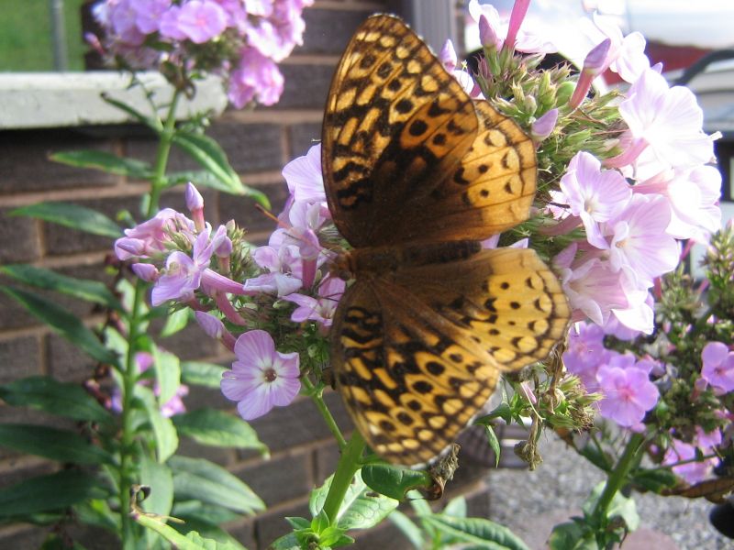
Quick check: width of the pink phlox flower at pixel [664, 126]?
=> 2.1 cm.
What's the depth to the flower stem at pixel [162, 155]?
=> 36.2 cm.
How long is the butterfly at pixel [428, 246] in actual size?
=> 8.8 cm.
